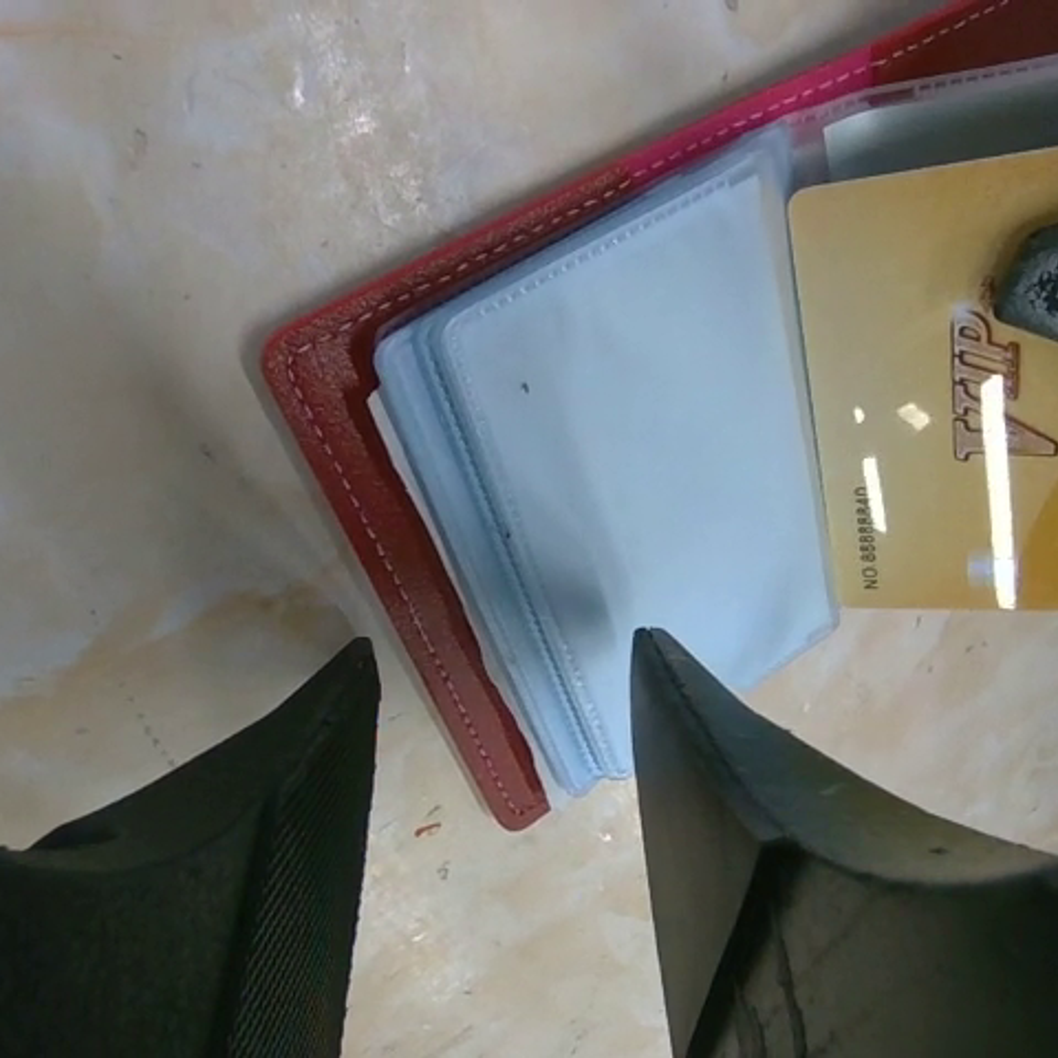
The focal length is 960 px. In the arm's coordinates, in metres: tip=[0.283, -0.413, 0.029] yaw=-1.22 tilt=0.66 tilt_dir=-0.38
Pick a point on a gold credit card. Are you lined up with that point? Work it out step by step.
Gold credit card: pixel (970, 400)
Going straight down, the gripper lands at: (506, 649)
Error right in the image: about 0.073 m
Error up in the image: about 0.036 m
Image right, in the arm's axes = (cos(yaw), sin(yaw)) = (cos(-1.22), sin(-1.22)) = (0.344, -0.939)
Image up, in the arm's axes = (-sin(yaw), cos(yaw)) = (0.939, 0.344)
Move = error right * image right + error up * image up = 0.073 * (0.344, -0.939) + 0.036 * (0.939, 0.344) = (0.059, -0.056) m
Goal = tip + move = (0.283, -0.413) + (0.059, -0.056) = (0.342, -0.469) m
Distance to move = sqrt(0.059^2 + (-0.056)^2) = 0.081 m
Lined up (within 0.02 m)? 0.081 >= 0.02, so no
